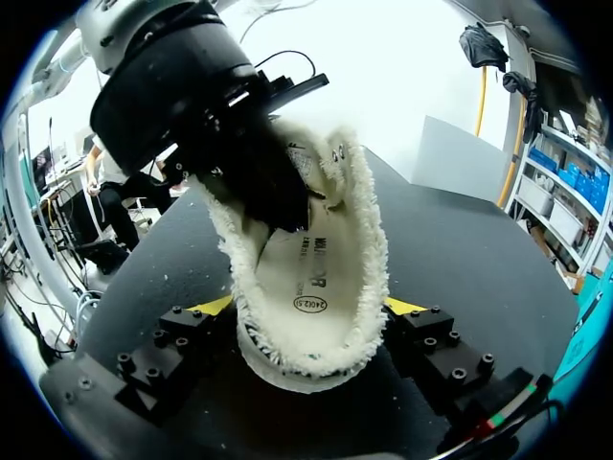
Operator: Say the depth of the point at (270, 374). Use meters.
Robot: About 0.061 m.
Operator: Give the depth of the point at (479, 214) relative to the camera. Use meters.
Robot: About 0.284 m.
Operator: At what distance from the camera does the point at (294, 274) appear? Use meters.
Robot: About 0.122 m.
Operator: How much distance lies between the point at (410, 86) and the point at (270, 374), point to point? Use meters.
Robot: About 1.707 m.
Operator: Guess how far the point at (285, 317) is from the lens. Use meters.
Robot: About 0.093 m.
Operator: Depth to the point at (242, 313), please. Use meters.
Robot: About 0.071 m.
Operator: Looking at this photo, what's the depth of the point at (410, 86)? Use meters.
Robot: About 1.088 m.
